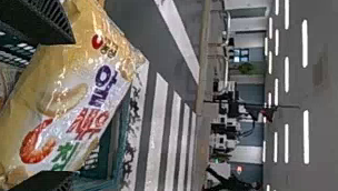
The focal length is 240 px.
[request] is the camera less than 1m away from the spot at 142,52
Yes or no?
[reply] no
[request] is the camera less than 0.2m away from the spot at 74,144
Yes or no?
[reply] no
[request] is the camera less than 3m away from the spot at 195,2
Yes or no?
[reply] no
